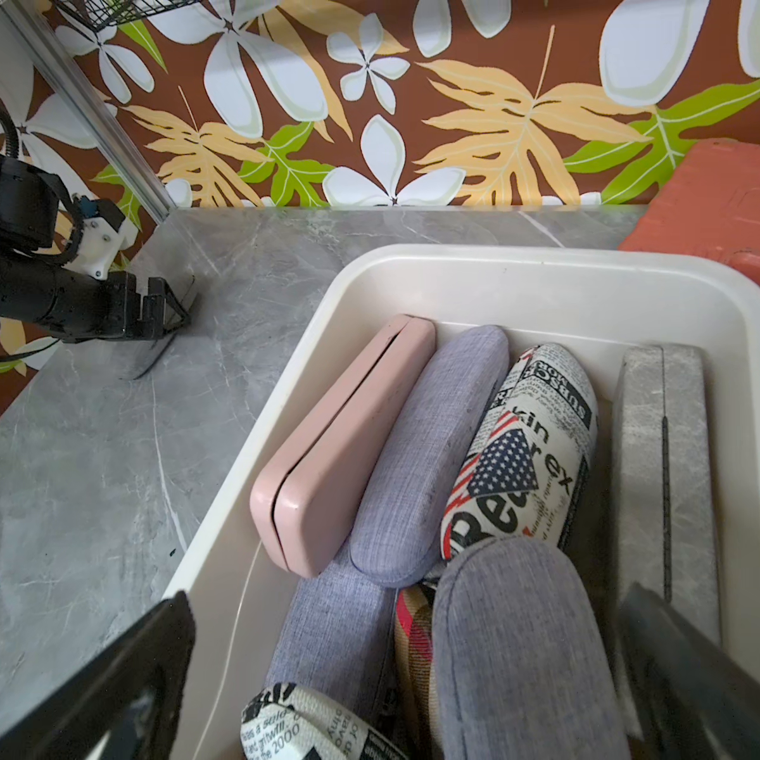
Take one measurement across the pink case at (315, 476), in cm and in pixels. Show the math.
Actual span: about 14.6 cm
Edge pixels: (276, 563), (387, 323)
Span in pixels = sqrt((387 - 276)^2 + (563 - 323)^2) = 264 px
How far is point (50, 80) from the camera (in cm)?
63.2
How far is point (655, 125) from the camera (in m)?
0.44
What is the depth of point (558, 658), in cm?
14.1
